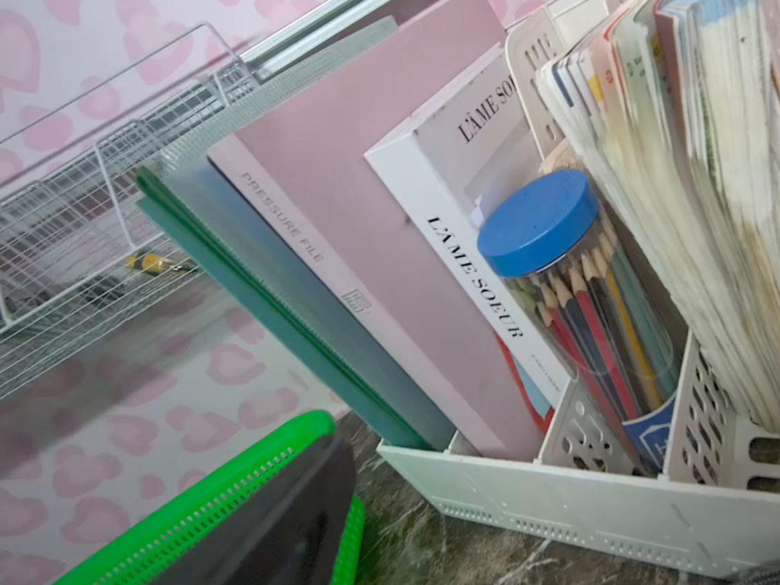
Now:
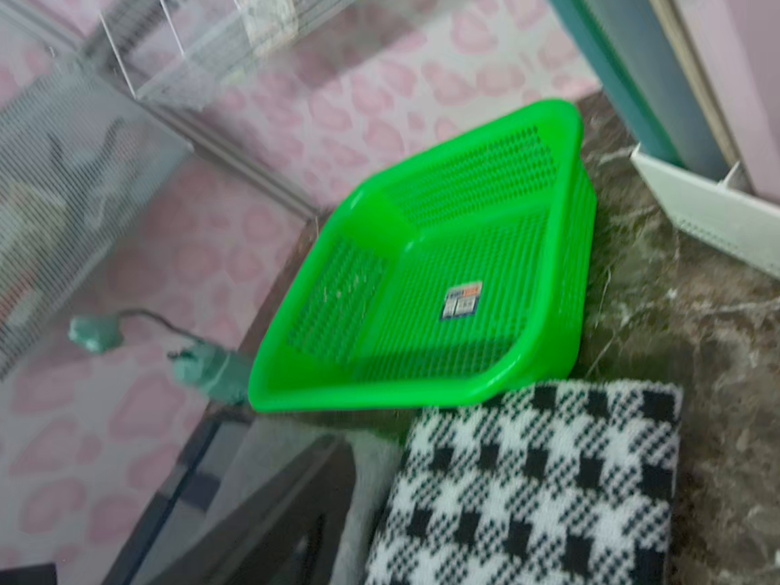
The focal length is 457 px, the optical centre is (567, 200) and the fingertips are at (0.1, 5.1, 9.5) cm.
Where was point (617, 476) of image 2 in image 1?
out of view
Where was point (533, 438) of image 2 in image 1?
out of view
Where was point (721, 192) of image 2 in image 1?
[446, 459]
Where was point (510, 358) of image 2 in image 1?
out of view
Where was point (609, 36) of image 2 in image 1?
[330, 347]
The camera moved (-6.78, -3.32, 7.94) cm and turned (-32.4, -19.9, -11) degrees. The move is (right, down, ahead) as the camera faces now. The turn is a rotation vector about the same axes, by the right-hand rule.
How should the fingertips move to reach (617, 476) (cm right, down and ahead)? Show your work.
Match in image 1: out of view, so can't triangulate
Depth ≈ 26.1 cm
Right of the camera ≈ 2.8 cm
Down from the camera ≈ 14.7 cm
From the fingertips = (right, down, depth) - fingertips = (2.8, 14.7, 26.1) - (0.1, 5.1, 9.5) = (2.7, 9.6, 16.6) cm
Between the fingers? no
